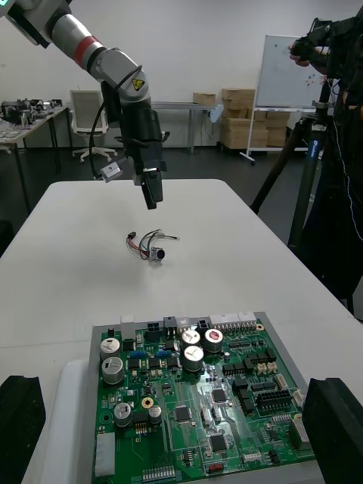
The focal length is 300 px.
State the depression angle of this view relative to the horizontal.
28 degrees
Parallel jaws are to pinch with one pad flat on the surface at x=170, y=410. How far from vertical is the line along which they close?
1 degree
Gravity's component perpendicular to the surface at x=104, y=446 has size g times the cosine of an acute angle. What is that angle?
7 degrees
